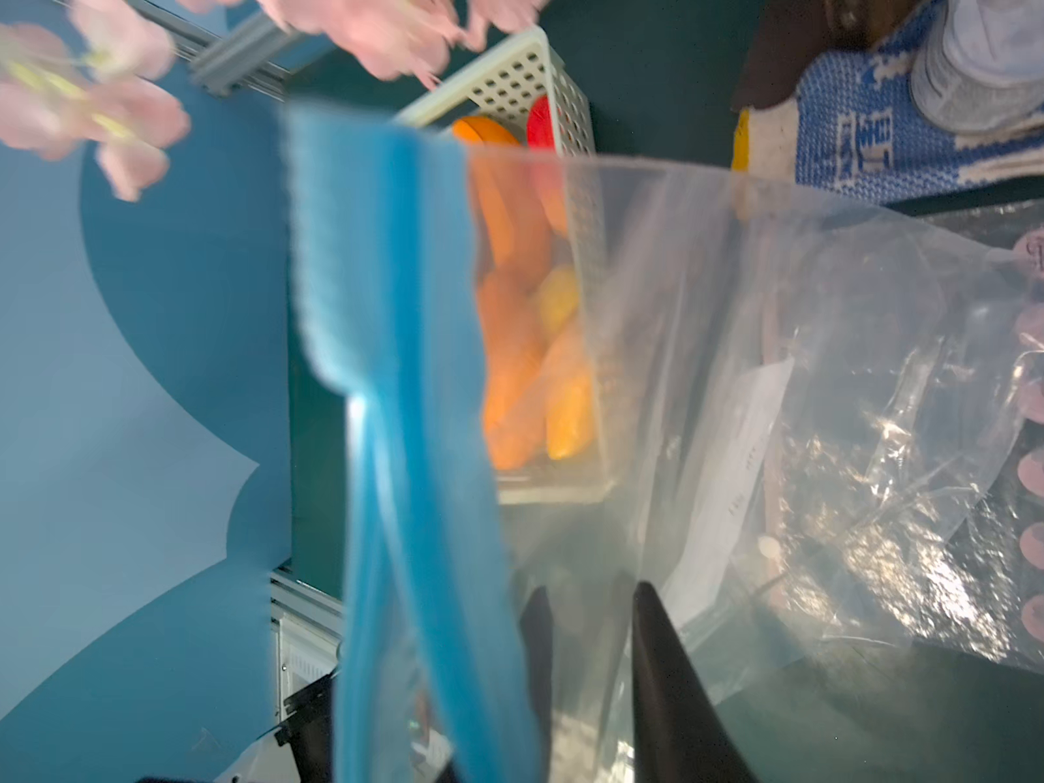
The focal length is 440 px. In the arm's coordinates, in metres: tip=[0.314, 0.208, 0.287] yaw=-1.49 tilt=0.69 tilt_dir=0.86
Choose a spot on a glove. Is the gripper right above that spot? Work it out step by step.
Glove: pixel (849, 139)
Spot straight below the gripper: (766, 441)
Offset right in the picture ≈ 0.054 m
Offset up in the picture ≈ 0.190 m
Picture right, in the arm's axes = (cos(yaw), sin(yaw)) = (cos(-1.49), sin(-1.49)) = (0.081, -0.997)
Picture up, in the arm's axes = (-sin(yaw), cos(yaw)) = (0.997, 0.081)
Move = offset right * picture right + offset up * picture up = 0.054 * (0.081, -0.997) + 0.190 * (0.997, 0.081) = (0.194, -0.038) m
Goal = tip + move = (0.314, 0.208) + (0.194, -0.038) = (0.508, 0.170) m
Length of the move = sqrt(0.194^2 + (-0.038)^2) = 0.198 m
Lined up (within 0.02 m)? 0.198 >= 0.02, so no
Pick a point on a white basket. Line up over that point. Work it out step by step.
White basket: pixel (501, 83)
Spot straight below the gripper: (766, 441)
Offset right in the picture ≈ -0.200 m
Offset up in the picture ≈ 0.275 m
Picture right, in the arm's axes = (cos(yaw), sin(yaw)) = (cos(-1.49), sin(-1.49)) = (0.081, -0.997)
Picture up, in the arm's axes = (-sin(yaw), cos(yaw)) = (0.997, 0.081)
Move = offset right * picture right + offset up * picture up = -0.200 * (0.081, -0.997) + 0.275 * (0.997, 0.081) = (0.258, 0.222) m
Goal = tip + move = (0.314, 0.208) + (0.258, 0.222) = (0.572, 0.430) m
Length of the move = sqrt(0.258^2 + 0.222^2) = 0.340 m
Lined up to begin with (within 0.02 m)? 0.340 >= 0.02, so no
